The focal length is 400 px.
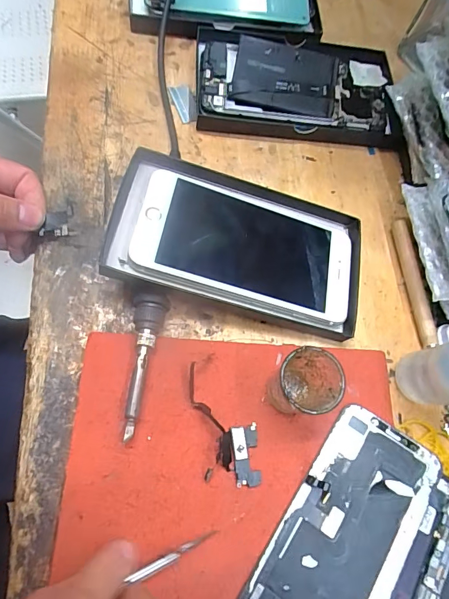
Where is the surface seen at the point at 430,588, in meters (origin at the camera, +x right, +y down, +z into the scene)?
(0.115, 0.162, 0.224)

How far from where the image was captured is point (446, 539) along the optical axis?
235 mm

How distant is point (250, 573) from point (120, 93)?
35.5 cm

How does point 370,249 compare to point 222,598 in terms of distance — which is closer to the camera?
point 222,598

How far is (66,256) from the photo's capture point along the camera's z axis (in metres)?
0.277

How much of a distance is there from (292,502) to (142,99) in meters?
0.323

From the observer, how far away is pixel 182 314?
10.86 inches

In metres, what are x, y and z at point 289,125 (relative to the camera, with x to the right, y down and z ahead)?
(0.053, -0.143, 0.329)

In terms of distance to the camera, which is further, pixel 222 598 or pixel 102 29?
pixel 102 29

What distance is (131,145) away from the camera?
0.318m

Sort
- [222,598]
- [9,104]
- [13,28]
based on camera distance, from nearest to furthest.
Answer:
[222,598]
[9,104]
[13,28]

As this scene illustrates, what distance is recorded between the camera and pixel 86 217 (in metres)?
0.289

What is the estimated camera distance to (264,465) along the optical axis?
0.245 metres

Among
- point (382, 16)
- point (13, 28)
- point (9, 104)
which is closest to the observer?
point (382, 16)

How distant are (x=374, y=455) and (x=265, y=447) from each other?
0.069m

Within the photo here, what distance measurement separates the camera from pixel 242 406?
0.255m

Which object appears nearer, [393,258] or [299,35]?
[393,258]

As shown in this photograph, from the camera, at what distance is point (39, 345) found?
0.255 metres

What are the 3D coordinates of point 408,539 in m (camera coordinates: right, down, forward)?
(0.106, 0.138, 0.230)

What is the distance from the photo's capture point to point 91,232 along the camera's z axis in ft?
0.933

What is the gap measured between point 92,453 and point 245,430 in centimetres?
9.1

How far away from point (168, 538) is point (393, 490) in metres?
0.135

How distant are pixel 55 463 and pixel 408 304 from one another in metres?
0.262
